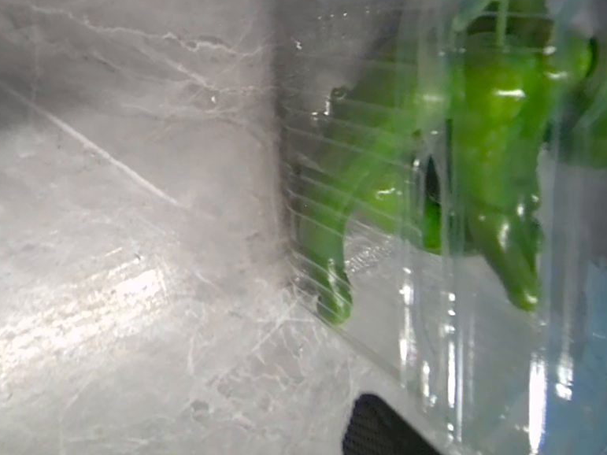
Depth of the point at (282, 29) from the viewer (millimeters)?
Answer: The depth is 167 mm.
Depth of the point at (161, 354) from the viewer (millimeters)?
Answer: The depth is 169 mm.
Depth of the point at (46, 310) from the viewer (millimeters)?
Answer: The depth is 135 mm.
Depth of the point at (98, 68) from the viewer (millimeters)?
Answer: The depth is 125 mm.
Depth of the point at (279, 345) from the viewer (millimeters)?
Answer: The depth is 210 mm.
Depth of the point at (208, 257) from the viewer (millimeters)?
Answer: The depth is 172 mm.
